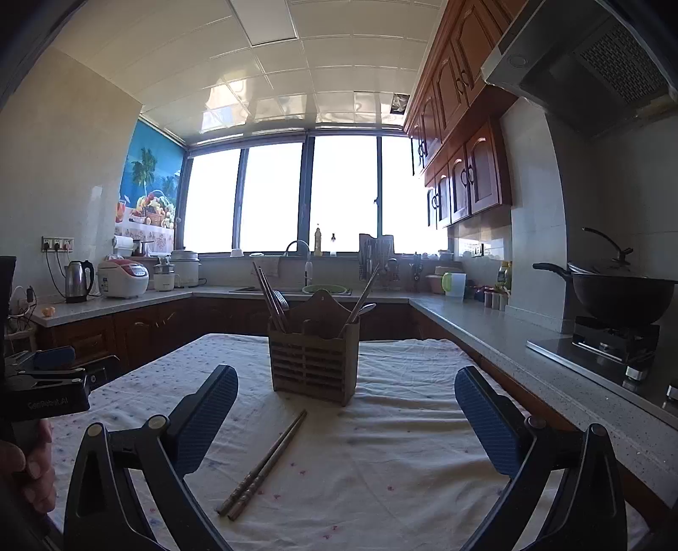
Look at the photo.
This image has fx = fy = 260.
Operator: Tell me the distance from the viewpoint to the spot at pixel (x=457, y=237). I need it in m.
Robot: Close to 2.091 metres.
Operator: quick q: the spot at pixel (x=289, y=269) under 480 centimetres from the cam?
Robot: yes
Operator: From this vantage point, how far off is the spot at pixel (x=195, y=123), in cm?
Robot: Its depth is about 176.8 centimetres.
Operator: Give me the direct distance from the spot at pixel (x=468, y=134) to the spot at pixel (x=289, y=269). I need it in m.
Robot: It comes to 1.608 metres.
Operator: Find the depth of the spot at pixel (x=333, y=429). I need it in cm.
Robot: That's 33.1 centimetres.
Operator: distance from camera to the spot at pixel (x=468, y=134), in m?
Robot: The camera is 1.047 metres from the spot at pixel (x=468, y=134).
